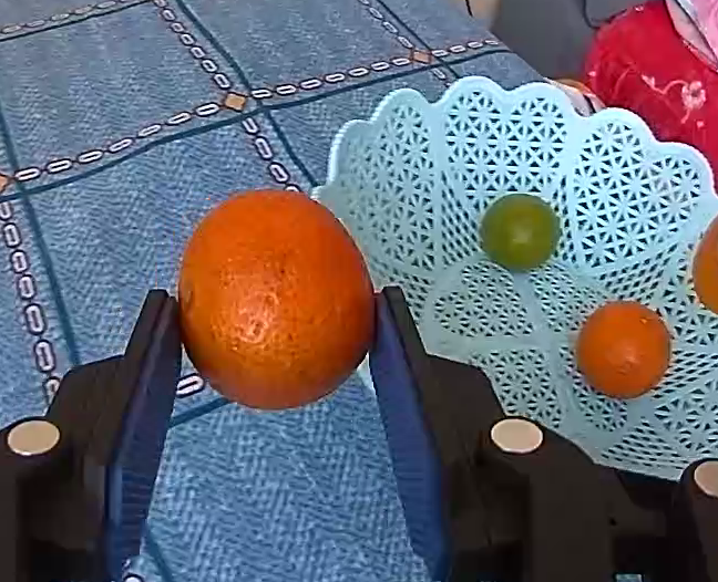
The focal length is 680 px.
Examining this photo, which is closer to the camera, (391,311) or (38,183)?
(391,311)

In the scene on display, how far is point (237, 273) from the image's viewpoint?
0.356ft

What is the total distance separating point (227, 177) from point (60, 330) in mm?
108

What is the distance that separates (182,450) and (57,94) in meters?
0.20

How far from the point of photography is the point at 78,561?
0.07 m

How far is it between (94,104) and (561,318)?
9.74 inches

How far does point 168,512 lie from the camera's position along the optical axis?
0.703 feet

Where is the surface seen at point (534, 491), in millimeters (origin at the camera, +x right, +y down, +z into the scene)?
(21, 25, 78)

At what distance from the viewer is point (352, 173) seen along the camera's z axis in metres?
0.26

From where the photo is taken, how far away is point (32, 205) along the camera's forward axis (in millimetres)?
277

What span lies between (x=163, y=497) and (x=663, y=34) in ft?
4.60

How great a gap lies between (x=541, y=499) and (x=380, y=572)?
0.509 feet

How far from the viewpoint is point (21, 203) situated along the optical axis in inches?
10.88

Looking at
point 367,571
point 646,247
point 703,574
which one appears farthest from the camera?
point 646,247

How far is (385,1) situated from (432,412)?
15.21 inches

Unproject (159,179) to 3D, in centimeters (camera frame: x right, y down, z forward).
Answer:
(-9.0, -4.9, 29.5)

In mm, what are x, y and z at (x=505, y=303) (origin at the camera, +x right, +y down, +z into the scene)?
(62, 7, 284)

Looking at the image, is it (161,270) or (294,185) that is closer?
(161,270)

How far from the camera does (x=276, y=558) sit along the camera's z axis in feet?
0.70

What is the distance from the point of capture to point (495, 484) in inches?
3.28

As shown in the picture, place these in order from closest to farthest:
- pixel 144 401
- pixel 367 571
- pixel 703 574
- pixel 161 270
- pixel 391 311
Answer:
pixel 703 574
pixel 144 401
pixel 391 311
pixel 367 571
pixel 161 270

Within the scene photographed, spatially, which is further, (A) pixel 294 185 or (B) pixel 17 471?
(A) pixel 294 185

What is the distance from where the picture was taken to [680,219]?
0.30 meters
